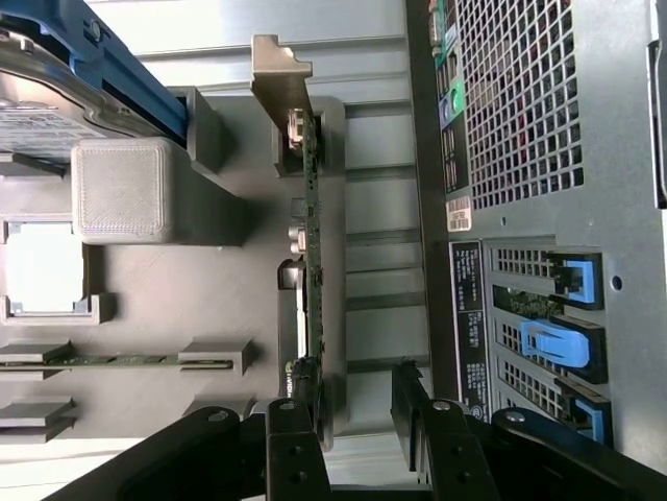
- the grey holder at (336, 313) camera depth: 0.251 m.
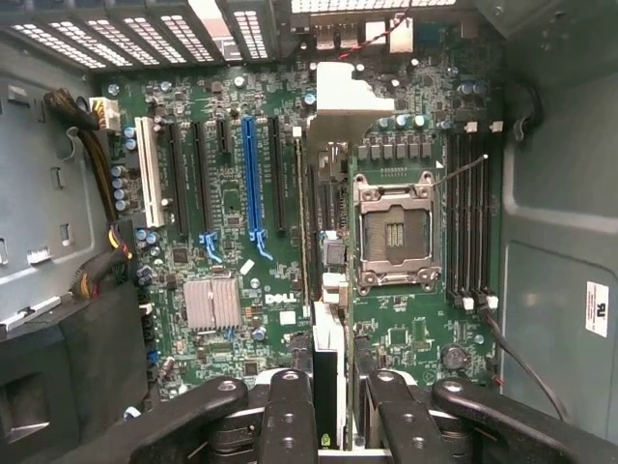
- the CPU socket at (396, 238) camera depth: 0.320 m.
